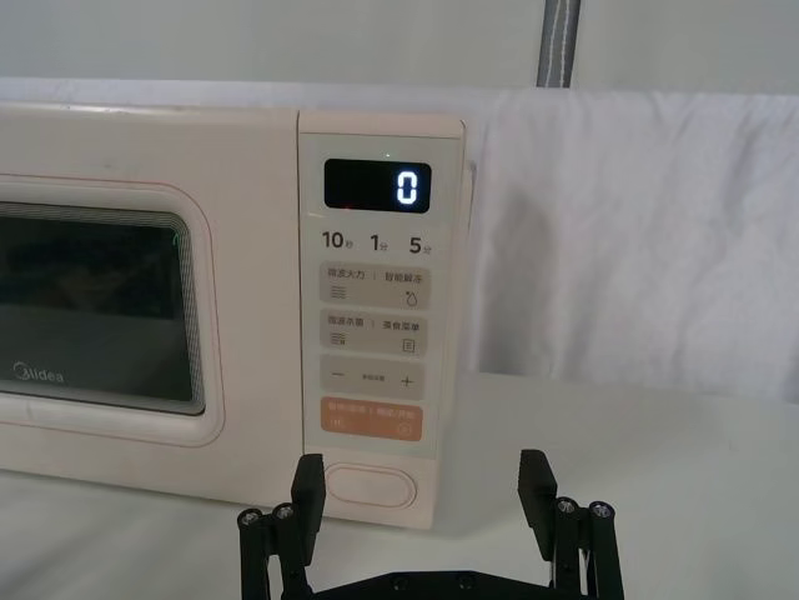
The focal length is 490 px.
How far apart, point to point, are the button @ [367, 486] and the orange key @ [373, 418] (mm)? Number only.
47
